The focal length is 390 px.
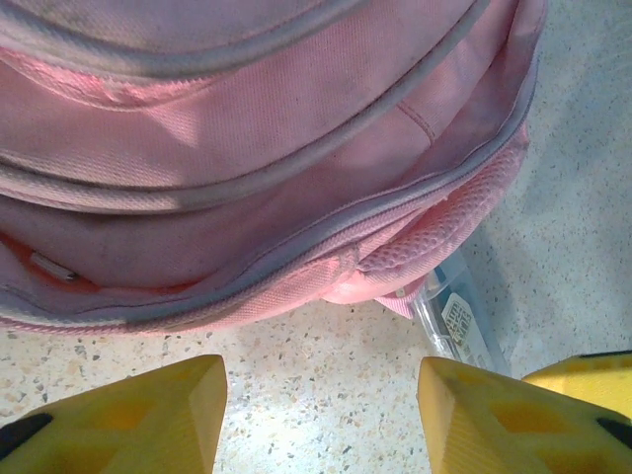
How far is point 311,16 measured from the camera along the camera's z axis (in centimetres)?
9.4

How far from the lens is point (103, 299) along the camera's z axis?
0.299 feet

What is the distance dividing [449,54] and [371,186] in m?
0.07

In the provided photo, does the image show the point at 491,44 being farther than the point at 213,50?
Yes

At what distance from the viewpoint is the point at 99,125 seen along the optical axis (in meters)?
0.09

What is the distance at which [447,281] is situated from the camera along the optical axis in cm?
23.5

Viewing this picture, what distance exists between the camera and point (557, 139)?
1.073 feet

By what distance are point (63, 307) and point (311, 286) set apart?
0.07 m

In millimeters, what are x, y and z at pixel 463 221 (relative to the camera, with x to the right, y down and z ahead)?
(58, -6, 151)

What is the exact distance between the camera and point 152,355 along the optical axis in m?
0.15

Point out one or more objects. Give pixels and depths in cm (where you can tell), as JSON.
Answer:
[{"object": "bag", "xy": [248, 148], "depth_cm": 10.4}, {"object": "clear plastic case", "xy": [461, 318]}]

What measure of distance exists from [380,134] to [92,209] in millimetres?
93

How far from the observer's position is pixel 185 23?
3.06 inches

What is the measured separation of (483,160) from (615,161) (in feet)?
1.16

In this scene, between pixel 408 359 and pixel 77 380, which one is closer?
pixel 77 380

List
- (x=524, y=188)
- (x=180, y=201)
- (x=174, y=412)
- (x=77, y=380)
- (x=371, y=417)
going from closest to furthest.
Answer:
1. (x=174, y=412)
2. (x=180, y=201)
3. (x=77, y=380)
4. (x=371, y=417)
5. (x=524, y=188)

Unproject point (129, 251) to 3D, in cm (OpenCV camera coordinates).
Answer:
(-4.9, 0.4, 10.1)

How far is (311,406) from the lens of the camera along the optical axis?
19.0 cm
